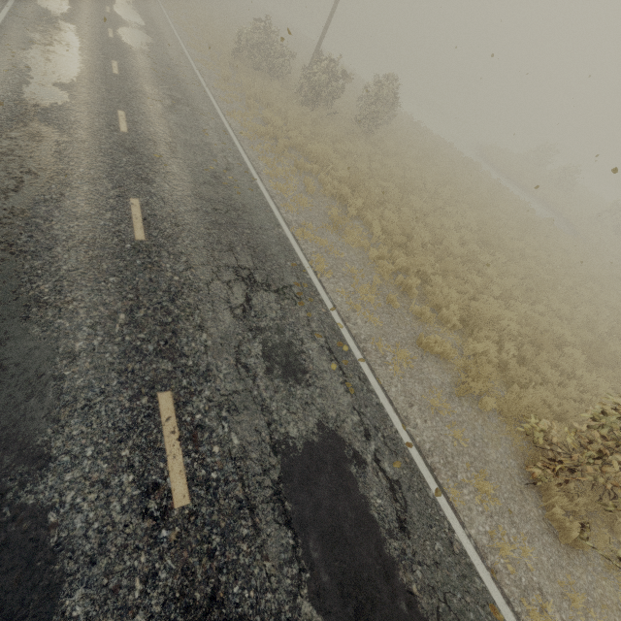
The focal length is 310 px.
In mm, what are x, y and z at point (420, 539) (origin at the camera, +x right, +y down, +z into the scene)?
(1543, 3216, 4352)

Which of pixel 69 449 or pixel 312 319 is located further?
pixel 312 319

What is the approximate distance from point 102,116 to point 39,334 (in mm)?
8000

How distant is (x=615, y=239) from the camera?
2170cm

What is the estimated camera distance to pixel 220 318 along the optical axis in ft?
18.6

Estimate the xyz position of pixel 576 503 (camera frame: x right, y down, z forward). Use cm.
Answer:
(492, 356, 573)

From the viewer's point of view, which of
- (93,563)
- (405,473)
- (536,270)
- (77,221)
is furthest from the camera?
(536,270)

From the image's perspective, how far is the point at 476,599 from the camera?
4121mm

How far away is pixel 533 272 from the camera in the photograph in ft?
40.6

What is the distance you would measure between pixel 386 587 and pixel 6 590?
12.9 ft

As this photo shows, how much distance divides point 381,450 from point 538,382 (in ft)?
18.7

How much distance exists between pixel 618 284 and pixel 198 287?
19813 millimetres

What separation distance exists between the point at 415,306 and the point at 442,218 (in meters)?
6.63

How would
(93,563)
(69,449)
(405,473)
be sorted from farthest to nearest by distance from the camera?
(405,473), (69,449), (93,563)

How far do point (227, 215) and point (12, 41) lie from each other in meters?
11.0

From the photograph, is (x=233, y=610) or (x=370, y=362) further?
(x=370, y=362)

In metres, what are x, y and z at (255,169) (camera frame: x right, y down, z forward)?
(-1.89, -4.87, 10.70)

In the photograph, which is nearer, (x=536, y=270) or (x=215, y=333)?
(x=215, y=333)

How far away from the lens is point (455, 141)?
30.4 m

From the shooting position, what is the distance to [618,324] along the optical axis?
11602mm

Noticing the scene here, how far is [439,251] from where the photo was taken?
1138cm

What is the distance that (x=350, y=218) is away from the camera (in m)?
10.8

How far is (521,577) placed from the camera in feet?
15.3
